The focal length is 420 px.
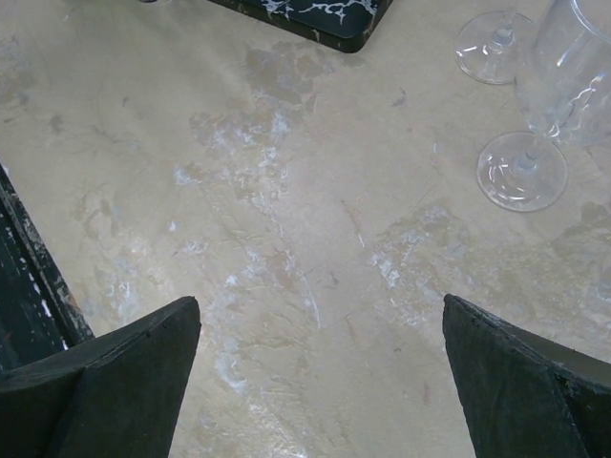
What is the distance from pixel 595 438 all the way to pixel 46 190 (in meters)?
0.47

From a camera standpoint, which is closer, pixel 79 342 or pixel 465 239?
pixel 465 239

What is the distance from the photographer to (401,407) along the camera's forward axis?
29.3cm

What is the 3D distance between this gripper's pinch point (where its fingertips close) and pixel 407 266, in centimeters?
18.7

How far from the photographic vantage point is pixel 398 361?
302 mm

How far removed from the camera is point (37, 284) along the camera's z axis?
390 mm

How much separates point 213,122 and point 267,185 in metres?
0.09

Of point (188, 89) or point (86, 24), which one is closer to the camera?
point (188, 89)

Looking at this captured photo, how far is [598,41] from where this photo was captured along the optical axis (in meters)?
0.15

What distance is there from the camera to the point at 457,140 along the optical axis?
0.34 metres

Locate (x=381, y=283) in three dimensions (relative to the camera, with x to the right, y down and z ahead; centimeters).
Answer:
(5.9, 4.3, 32.0)

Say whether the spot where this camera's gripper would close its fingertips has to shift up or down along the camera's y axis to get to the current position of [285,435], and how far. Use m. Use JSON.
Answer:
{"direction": "down", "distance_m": 0.125}

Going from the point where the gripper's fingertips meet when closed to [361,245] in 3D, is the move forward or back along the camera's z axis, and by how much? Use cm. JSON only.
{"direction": "forward", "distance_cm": 18.4}

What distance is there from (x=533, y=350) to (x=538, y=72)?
0.16m

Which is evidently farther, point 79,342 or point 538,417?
point 79,342

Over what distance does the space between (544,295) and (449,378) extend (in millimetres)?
92

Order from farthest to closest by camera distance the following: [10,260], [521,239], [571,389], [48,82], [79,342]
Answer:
[48,82] → [10,260] → [79,342] → [521,239] → [571,389]

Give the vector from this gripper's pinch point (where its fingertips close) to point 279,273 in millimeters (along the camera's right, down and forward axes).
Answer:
(-26, 8, 192)

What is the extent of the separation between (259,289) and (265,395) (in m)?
0.08

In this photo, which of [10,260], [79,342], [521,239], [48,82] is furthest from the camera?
[48,82]

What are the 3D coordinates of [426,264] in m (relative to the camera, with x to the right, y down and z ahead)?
(0.094, 0.028, 0.317)

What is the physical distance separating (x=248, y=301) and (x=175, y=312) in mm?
218

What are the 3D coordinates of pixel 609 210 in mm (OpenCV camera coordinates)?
(229, -14, 299)

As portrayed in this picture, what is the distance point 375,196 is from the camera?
1.117 feet

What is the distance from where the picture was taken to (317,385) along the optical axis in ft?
1.02

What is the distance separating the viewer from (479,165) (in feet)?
1.08

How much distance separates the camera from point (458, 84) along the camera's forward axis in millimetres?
353
